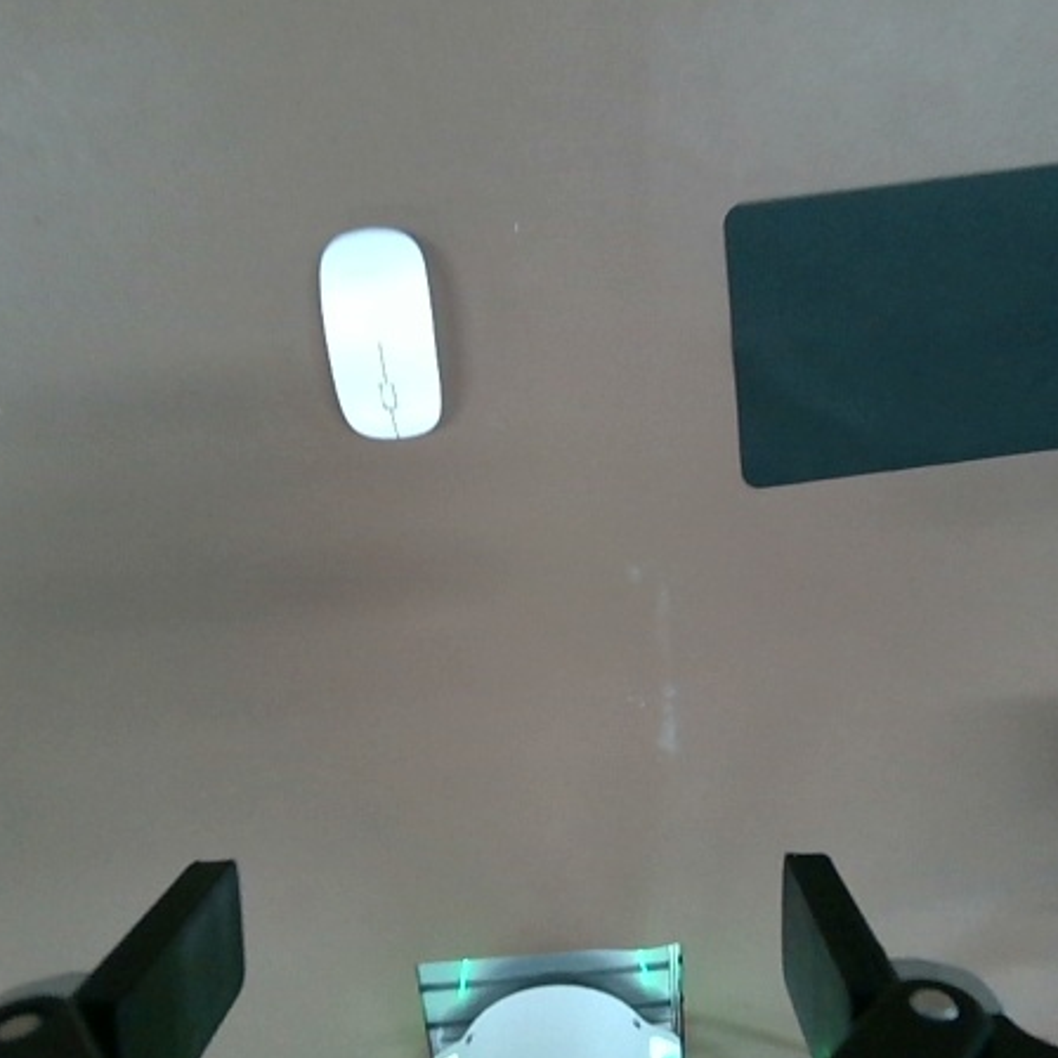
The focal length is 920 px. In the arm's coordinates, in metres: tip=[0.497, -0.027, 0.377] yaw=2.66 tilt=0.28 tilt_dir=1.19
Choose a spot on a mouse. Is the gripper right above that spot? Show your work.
Mouse: at (374, 282)
Going straight down, the gripper lands at: (533, 396)
Offset right in the picture: about -0.082 m
Offset up in the picture: about 0.067 m
Picture right, in the arm's axes = (cos(yaw), sin(yaw)) = (cos(2.66), sin(2.66)) = (-0.886, 0.463)
Picture up, in the arm's axes = (-sin(yaw), cos(yaw)) = (-0.463, -0.886)
Move = offset right * picture right + offset up * picture up = -0.082 * (-0.886, 0.463) + 0.067 * (-0.463, -0.886) = (0.042, -0.097) m
Target = tip + move = (0.497, -0.027) + (0.042, -0.097) = (0.539, -0.124) m
Length of the move = sqrt(0.042^2 + (-0.097)^2) = 0.106 m
Lined up (within 0.02 m)? 0.106 >= 0.02, so no
